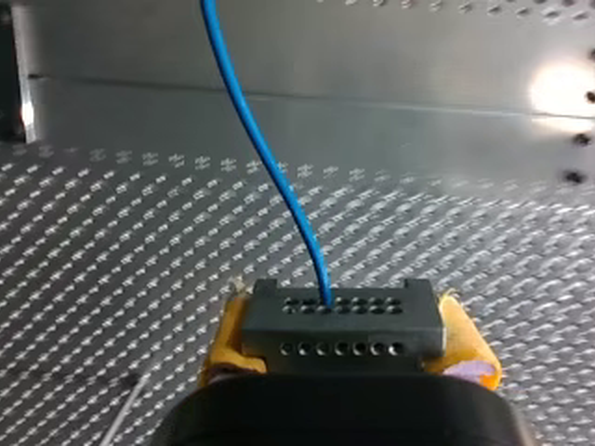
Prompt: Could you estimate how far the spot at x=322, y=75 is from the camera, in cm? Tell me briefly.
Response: Along the camera's viewing axis, the spot at x=322, y=75 is 41.2 centimetres out.

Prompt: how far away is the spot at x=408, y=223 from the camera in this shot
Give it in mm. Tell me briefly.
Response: In this image, the depth of the spot at x=408, y=223 is roughly 440 millimetres.

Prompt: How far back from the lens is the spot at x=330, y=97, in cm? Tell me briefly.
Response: The distance from the camera to the spot at x=330, y=97 is 41.6 centimetres.

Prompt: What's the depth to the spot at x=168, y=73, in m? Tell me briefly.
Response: The spot at x=168, y=73 sits 0.422 metres from the camera.

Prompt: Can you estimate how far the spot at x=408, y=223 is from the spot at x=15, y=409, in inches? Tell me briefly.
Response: A string stretched from the spot at x=15, y=409 to the spot at x=408, y=223 would measure 15.4 inches.

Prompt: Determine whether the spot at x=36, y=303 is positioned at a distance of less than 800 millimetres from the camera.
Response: Yes

